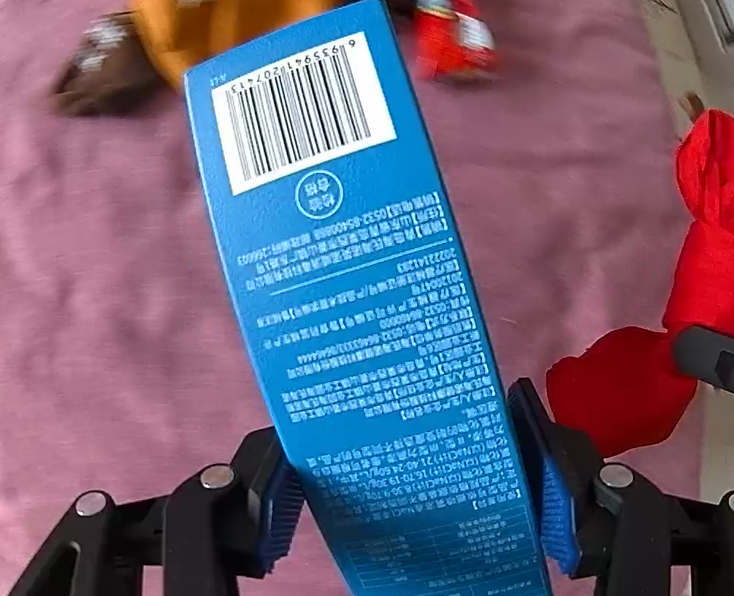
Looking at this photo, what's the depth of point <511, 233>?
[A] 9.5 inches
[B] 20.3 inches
[A]
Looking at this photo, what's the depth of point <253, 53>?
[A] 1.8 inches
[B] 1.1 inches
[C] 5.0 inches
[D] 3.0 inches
[D]
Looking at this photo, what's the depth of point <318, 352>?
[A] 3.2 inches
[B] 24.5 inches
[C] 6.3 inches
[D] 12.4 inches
[A]
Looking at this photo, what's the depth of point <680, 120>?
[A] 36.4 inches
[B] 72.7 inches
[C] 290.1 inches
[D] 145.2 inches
[A]
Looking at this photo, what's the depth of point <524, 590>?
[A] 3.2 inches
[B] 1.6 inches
[A]
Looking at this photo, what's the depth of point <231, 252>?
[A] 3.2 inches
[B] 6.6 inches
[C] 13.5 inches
[A]
